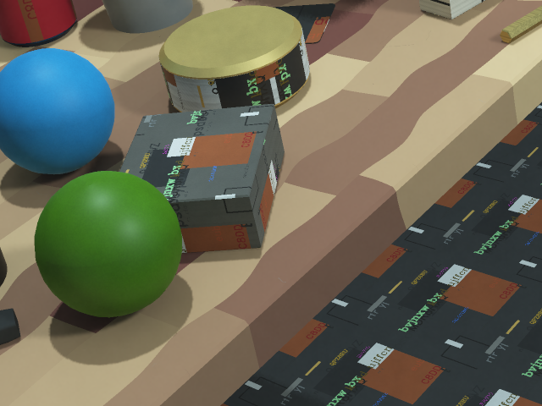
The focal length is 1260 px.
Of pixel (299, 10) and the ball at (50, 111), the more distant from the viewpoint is pixel (299, 10).
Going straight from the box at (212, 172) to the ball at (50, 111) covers 10.3 cm.
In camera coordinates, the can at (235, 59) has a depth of 70.3 cm.
